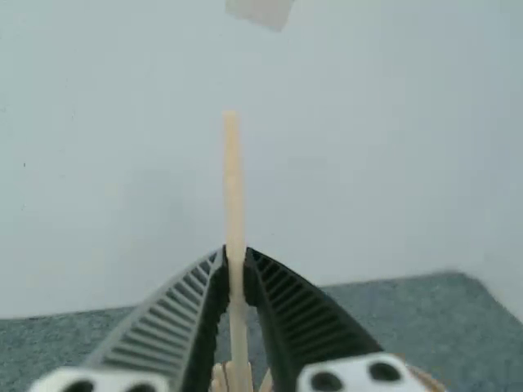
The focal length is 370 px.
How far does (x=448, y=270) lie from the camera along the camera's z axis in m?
0.679

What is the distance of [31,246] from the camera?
352 mm

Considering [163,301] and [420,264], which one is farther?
[420,264]

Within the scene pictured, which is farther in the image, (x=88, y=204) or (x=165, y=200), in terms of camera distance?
(x=165, y=200)

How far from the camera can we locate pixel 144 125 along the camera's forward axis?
0.325 m

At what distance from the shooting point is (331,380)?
0.067 metres

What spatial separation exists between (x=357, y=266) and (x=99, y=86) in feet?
1.429

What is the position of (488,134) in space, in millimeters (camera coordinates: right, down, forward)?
(310, -85, 504)

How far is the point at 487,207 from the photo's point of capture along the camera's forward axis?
0.602 metres

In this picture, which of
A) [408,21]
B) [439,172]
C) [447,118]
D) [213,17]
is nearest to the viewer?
[213,17]

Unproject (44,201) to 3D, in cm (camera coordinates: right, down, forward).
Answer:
(-19.3, 0.4, 33.2)

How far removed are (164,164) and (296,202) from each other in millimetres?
169

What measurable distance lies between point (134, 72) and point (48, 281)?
0.773ft

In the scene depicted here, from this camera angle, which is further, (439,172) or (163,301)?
(439,172)

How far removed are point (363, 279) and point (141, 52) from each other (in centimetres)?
46.8

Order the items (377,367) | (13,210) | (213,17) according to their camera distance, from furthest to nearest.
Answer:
(13,210) > (213,17) > (377,367)

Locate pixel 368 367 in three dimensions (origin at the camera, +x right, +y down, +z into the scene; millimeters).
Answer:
(20, 31, 68)

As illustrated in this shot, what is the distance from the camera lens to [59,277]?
1.257 ft

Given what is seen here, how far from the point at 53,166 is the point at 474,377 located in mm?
544

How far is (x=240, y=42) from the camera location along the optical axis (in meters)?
0.316

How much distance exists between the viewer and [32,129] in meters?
0.294

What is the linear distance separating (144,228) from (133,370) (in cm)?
32.8

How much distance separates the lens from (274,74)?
0.345 m
